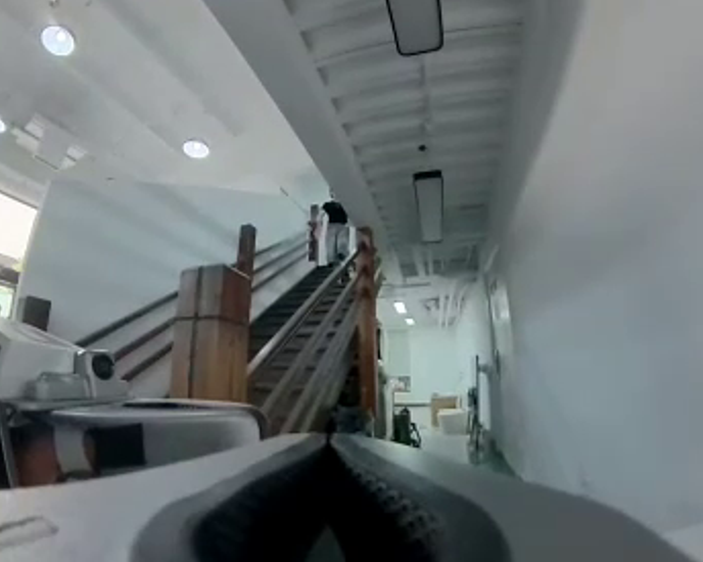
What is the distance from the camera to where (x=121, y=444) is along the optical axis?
10.6 centimetres

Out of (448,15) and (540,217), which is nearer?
(448,15)

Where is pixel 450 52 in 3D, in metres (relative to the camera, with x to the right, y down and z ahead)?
(0.589, -1.321, 1.516)

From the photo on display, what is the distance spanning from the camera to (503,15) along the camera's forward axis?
1253mm

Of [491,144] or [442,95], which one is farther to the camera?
[491,144]

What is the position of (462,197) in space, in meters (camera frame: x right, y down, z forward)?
(1.158, -0.866, 3.061)

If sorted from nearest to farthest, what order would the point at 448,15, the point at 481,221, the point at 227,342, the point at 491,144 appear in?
the point at 227,342 < the point at 448,15 < the point at 491,144 < the point at 481,221

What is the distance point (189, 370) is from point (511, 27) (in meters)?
2.166

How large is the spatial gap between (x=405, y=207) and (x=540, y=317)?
1859 millimetres

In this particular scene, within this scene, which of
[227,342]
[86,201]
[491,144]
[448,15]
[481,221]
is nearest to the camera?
[227,342]

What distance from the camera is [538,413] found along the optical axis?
6.123 ft

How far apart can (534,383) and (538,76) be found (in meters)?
1.924

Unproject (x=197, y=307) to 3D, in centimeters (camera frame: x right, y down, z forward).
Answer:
(-41.3, 7.1, 76.5)

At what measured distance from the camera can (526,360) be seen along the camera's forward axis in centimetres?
219.3

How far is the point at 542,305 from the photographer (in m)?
1.798

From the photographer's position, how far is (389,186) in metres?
2.871

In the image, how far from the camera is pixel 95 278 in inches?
66.64

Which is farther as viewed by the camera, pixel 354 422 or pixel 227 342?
pixel 354 422

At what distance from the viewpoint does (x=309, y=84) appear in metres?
1.582

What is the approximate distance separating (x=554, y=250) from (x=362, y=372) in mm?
1844

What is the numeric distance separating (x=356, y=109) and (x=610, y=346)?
1.969 meters

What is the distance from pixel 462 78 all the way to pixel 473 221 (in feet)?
6.618

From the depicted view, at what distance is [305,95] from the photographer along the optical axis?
1.646 meters
